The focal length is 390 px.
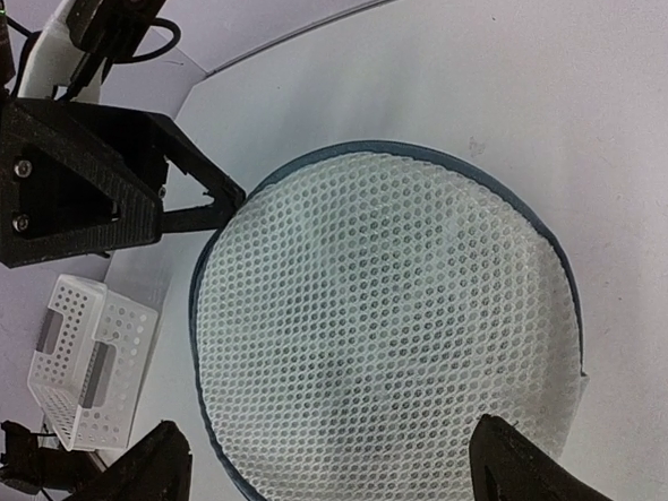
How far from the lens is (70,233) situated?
114 millimetres

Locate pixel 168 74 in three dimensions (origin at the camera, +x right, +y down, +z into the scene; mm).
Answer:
(-351, -374, 715)

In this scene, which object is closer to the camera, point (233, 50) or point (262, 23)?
point (262, 23)

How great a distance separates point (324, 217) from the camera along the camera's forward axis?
0.153m

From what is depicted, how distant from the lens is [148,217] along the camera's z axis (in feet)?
0.365

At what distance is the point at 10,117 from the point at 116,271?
58.2 cm

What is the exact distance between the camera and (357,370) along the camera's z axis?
14.3 cm

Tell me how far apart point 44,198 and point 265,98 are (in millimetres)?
448

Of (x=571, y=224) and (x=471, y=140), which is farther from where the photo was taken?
(x=471, y=140)

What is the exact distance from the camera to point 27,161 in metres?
0.110

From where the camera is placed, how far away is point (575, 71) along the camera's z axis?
258 mm

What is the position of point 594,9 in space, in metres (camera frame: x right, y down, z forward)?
(0.250, -0.230, 0.264)

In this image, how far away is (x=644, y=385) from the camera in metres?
0.162

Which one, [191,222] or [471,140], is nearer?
[191,222]

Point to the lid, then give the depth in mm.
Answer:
(383, 328), 142 mm

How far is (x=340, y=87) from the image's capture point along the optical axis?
0.430 meters

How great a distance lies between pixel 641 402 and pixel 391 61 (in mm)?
394

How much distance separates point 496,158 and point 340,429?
23.0 centimetres
